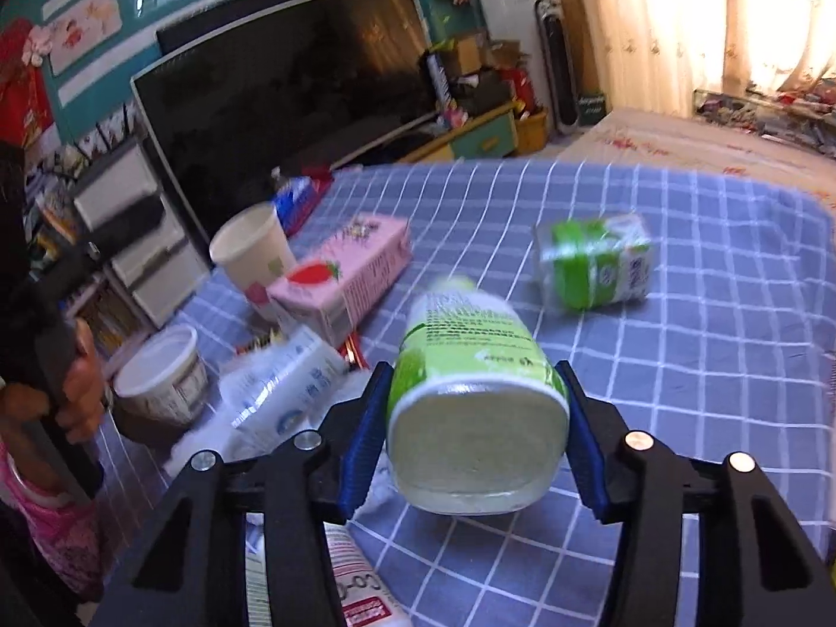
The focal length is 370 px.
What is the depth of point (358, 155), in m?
1.672
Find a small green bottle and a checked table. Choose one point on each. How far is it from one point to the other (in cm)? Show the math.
Small green bottle: pixel (594, 263), depth: about 19.3 cm
Checked table: pixel (713, 308), depth: about 19.4 cm
Gap across the image: about 8.9 cm
Depth gap = 19.4 - 19.3 = 0.1 cm
Straight-line distance = sqrt(gap across the image^2 + depth gap^2) = sqrt(8.9^2 + 0.1^2) = 8.9 cm
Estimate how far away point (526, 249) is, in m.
0.280
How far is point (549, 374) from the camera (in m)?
0.093
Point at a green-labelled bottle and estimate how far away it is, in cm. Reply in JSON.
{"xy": [475, 367], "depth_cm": 9.0}
